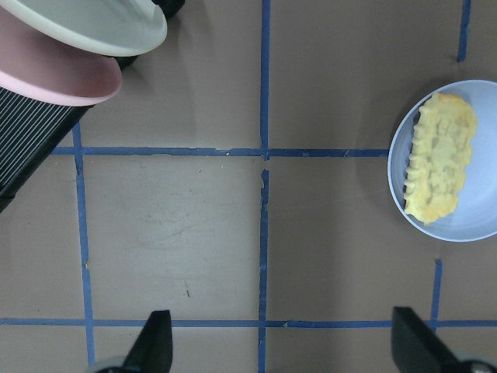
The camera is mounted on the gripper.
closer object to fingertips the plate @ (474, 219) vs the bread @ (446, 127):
bread
